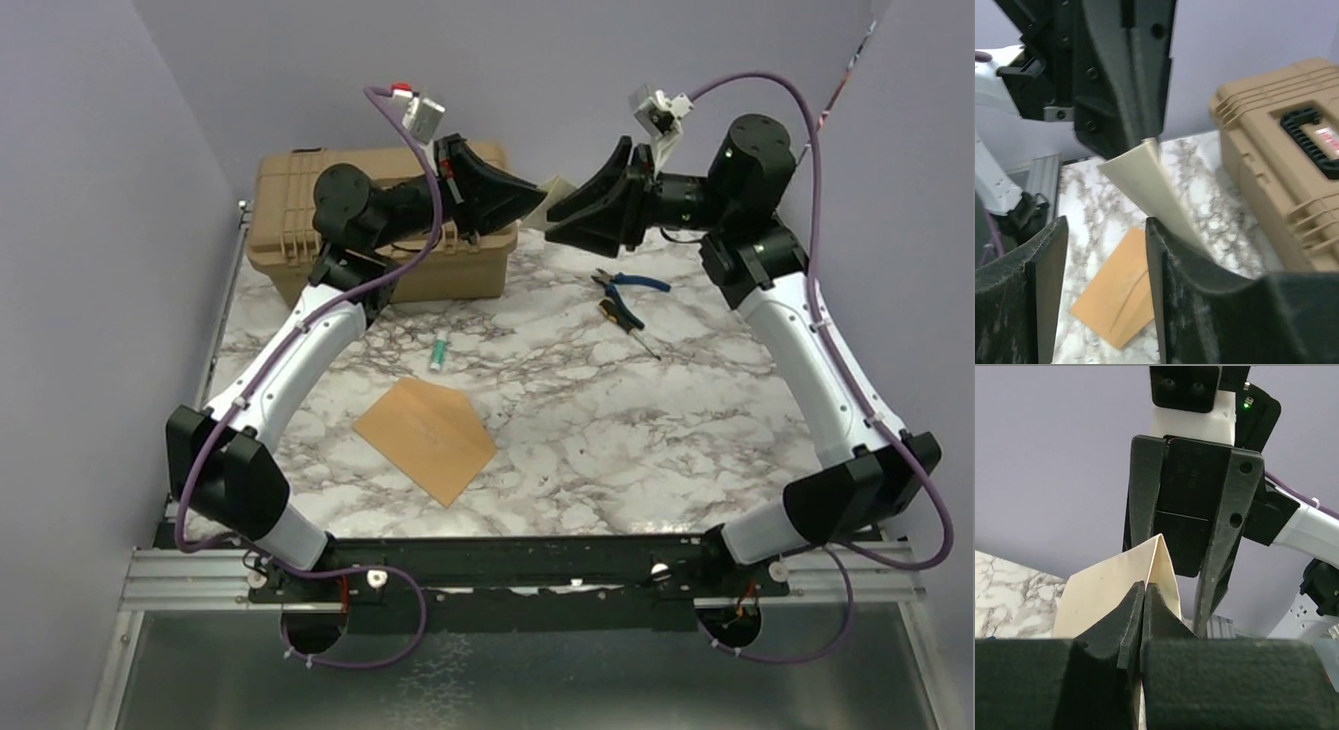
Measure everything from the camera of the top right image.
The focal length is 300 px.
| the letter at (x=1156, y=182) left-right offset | right by 2.2 centimetres |
